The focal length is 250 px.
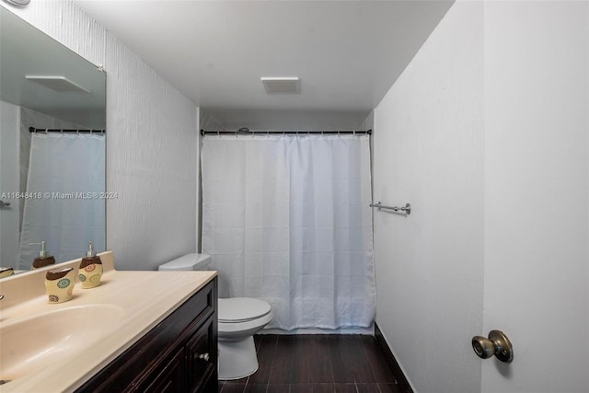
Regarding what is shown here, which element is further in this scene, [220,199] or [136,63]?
[220,199]

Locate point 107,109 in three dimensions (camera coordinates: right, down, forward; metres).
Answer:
(-0.93, -0.43, 1.27)

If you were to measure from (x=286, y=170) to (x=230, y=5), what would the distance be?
4.55 feet

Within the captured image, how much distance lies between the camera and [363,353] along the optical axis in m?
2.02

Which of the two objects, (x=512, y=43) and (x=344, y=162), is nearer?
(x=512, y=43)

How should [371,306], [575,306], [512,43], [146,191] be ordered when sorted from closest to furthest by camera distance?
[575,306] < [512,43] < [146,191] < [371,306]

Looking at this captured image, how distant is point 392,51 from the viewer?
4.68 ft

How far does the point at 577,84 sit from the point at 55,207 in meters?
1.58

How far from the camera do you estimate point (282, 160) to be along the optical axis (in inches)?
92.4

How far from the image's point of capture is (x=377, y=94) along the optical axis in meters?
2.01

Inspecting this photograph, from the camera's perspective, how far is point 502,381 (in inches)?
23.1

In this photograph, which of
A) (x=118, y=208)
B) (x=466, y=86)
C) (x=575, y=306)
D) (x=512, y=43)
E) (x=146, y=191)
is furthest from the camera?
(x=146, y=191)

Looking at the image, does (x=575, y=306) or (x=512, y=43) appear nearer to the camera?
(x=575, y=306)

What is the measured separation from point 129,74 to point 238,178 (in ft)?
3.72

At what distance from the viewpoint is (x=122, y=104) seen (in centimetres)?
137

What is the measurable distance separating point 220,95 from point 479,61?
1.72 m

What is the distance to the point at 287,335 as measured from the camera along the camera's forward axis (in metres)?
2.29

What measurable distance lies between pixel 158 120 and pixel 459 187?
1777 millimetres

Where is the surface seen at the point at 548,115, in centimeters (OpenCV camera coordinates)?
(47, -15, 47)

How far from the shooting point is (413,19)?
3.85 feet

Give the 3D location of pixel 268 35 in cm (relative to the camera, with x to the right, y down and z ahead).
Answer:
(-13, -82, 130)

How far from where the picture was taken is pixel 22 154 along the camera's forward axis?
2.97ft

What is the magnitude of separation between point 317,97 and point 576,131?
182cm
